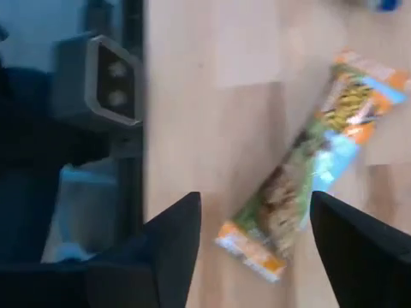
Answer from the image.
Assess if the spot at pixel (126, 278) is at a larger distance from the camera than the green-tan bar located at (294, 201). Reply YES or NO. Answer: NO
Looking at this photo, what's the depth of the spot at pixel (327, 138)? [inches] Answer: Around 5.7in.
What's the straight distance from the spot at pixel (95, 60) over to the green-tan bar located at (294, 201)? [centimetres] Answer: Around 13.3cm, point to point.
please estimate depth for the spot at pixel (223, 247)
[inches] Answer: Around 6.8in.
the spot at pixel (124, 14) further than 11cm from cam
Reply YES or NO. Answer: YES
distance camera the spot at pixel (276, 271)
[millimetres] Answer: Depth: 160mm.
